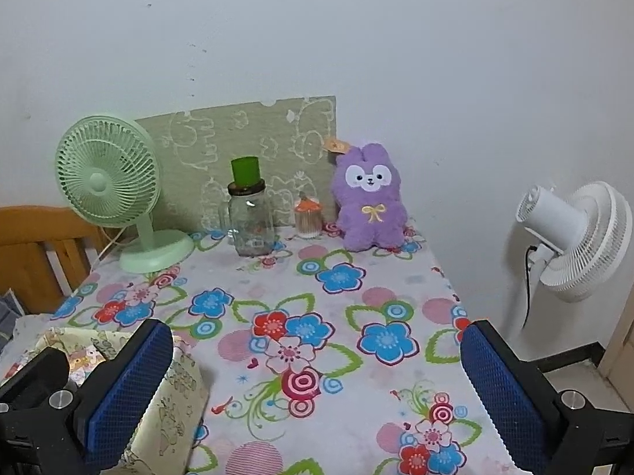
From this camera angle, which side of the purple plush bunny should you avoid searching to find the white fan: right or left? Left
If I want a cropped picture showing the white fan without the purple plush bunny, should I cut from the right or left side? Left
